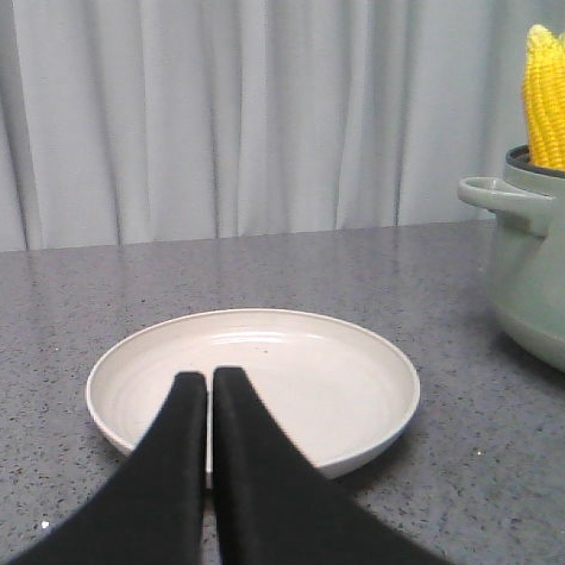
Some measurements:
In the displayed image, does the pale plate at <340, 389> lie down or up relative to the grey-green pot at <544, 272>?
(a) down
(b) up
Answer: (a) down
Is a rightward move of the pale plate at <340, 389> required to bring it in line with the stationary gripper?
(a) Yes
(b) No
Answer: (b) No
To place the grey-green pot at <544, 272> at the pale plate at <340, 389>, which direction across the image would it travel, left or right?
(a) left
(b) right
Answer: (a) left
